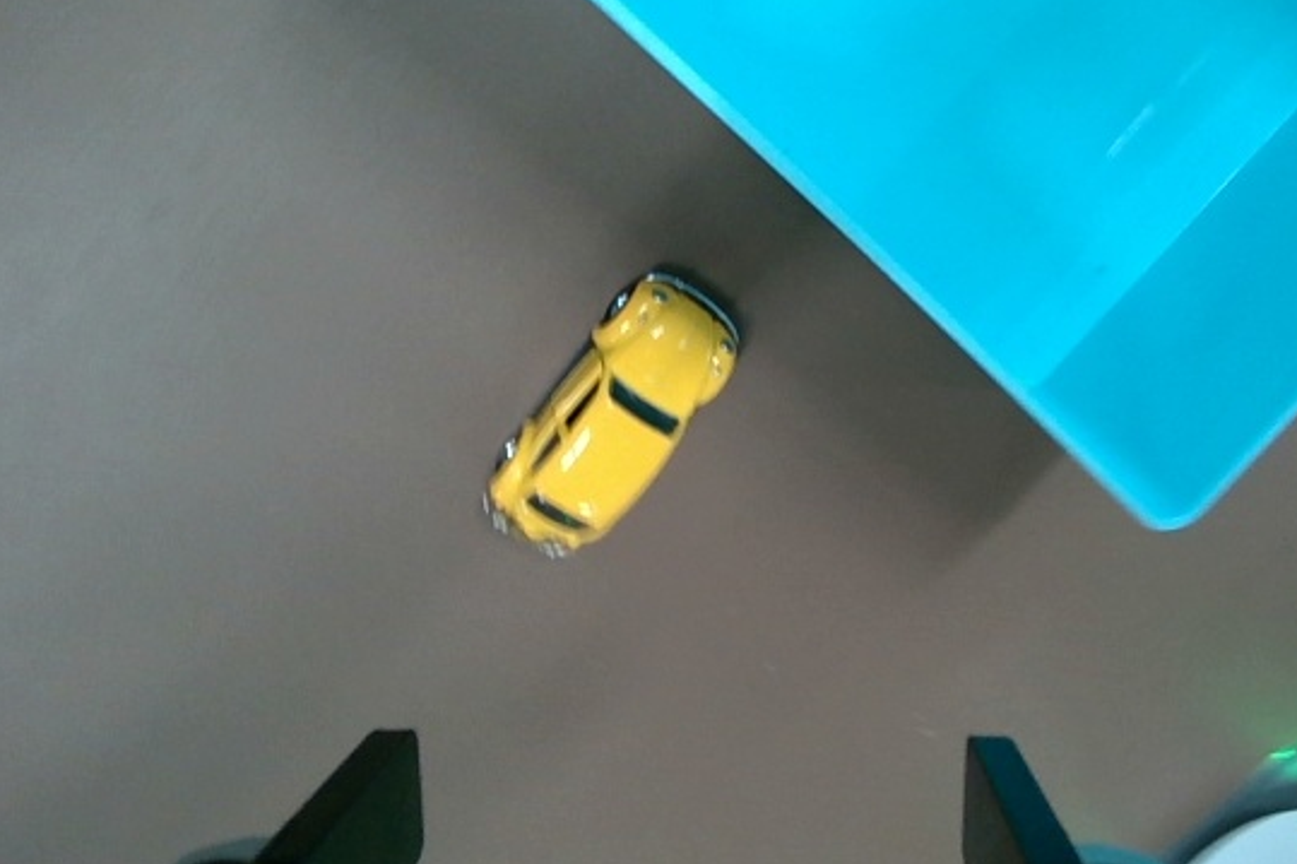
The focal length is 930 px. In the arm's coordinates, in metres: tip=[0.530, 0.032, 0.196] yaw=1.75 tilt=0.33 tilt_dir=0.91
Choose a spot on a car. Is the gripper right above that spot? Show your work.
Car: at (617, 410)
Going straight down, the gripper lands at: (612, 420)
Offset right in the picture ≈ 0.003 m
Offset up in the picture ≈ 0.004 m
Picture right, in the arm's axes = (cos(yaw), sin(yaw)) = (cos(1.75), sin(1.75)) = (-0.178, 0.984)
Picture up, in the arm's axes = (-sin(yaw), cos(yaw)) = (-0.984, -0.178)
Move = offset right × picture right + offset up × picture up = 0.003 × (-0.178, 0.984) + 0.004 × (-0.984, -0.178) = (-0.004, 0.002) m
Target = tip + move = (0.530, 0.032) + (-0.004, 0.002) = (0.526, 0.034) m
Length of the move = √((-0.004)² + 0.002²) = 0.004 m
Lined up (within 0.02 m)? 0.004 < 0.02, so yes
